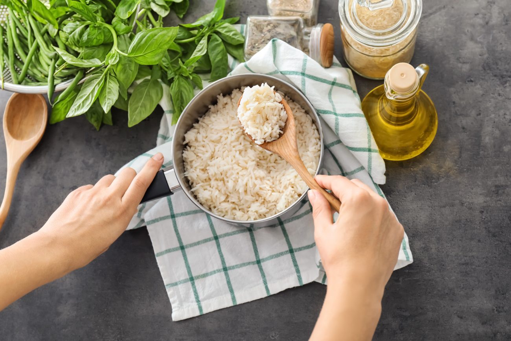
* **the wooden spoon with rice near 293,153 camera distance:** 73.2 centimeters.
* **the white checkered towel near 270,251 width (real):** 36.6 centimeters.
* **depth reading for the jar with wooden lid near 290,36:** 79.1 centimeters.
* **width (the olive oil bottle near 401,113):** 8.7 centimeters.
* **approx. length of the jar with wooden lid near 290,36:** 10.8 centimeters.
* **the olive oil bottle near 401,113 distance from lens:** 74.1 centimeters.
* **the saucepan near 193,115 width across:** 18.0 centimeters.
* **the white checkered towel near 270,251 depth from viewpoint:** 80.1 centimeters.
